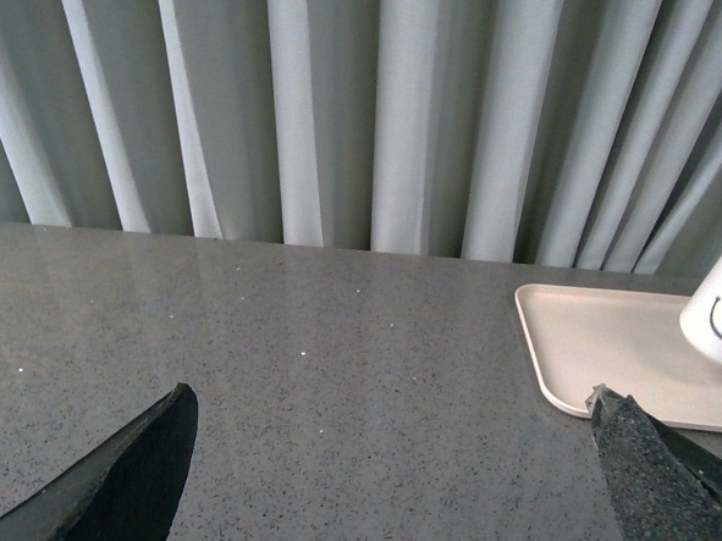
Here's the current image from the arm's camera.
The sideways correction needed to align the end effector with the mug seen at (709, 316) is 29 centimeters right.
Only counting the approach direction, the mug seen at (709, 316) is forward of the fingertip plane by 26 centimeters.
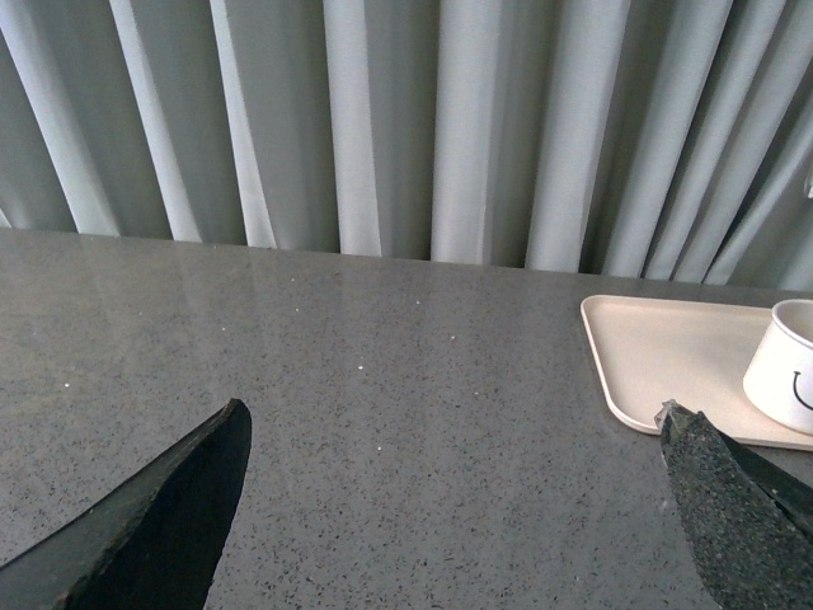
The sideways correction needed to align the end effector with the mug seen at (778, 381) is 29 centimeters right.
Only counting the approach direction, the mug seen at (778, 381) is forward of the fingertip plane by 25 centimeters.
